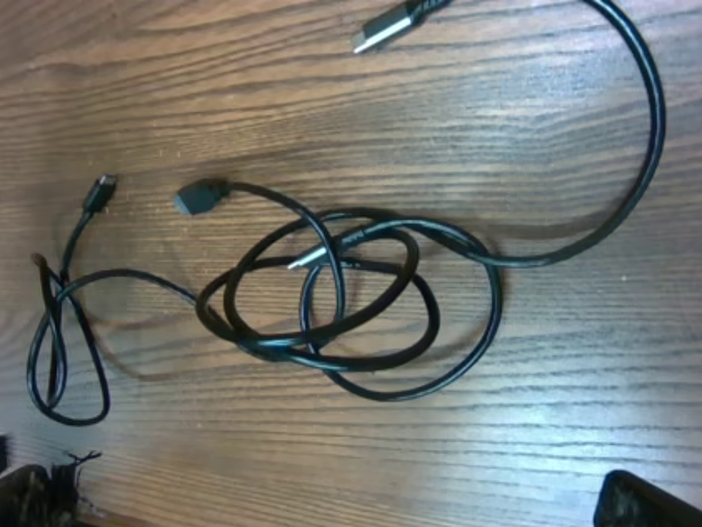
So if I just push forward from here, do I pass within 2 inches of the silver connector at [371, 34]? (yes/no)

No

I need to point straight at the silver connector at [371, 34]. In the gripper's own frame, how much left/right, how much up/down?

Right by 0.5 inches, up by 3.1 inches

